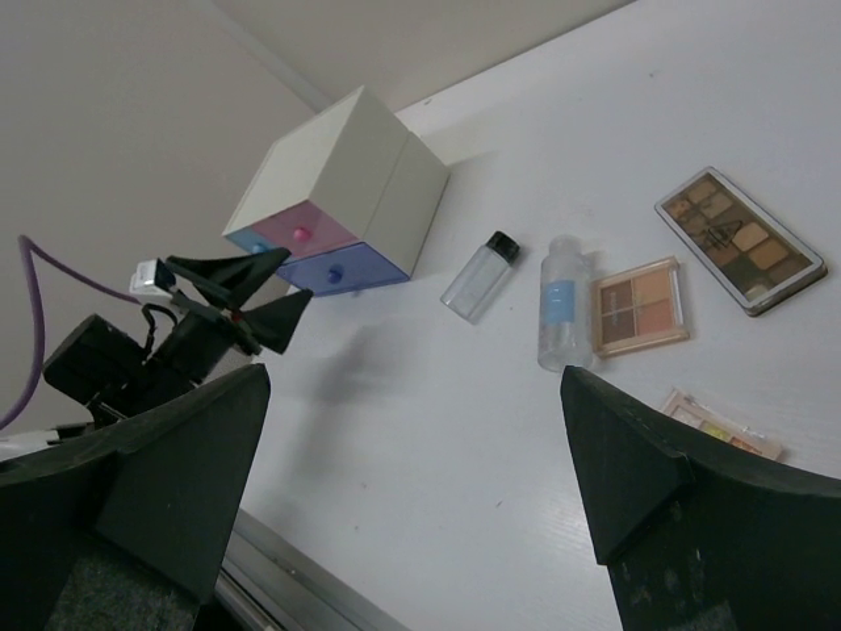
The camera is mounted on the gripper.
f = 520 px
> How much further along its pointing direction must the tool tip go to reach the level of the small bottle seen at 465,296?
Projected onto the approach axis, the distance from the fingertips to the small bottle seen at 465,296 comes to 255 mm.
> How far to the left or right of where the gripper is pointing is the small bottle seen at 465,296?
The off-center distance of the small bottle seen at 465,296 from the gripper centerline is 37 mm right.
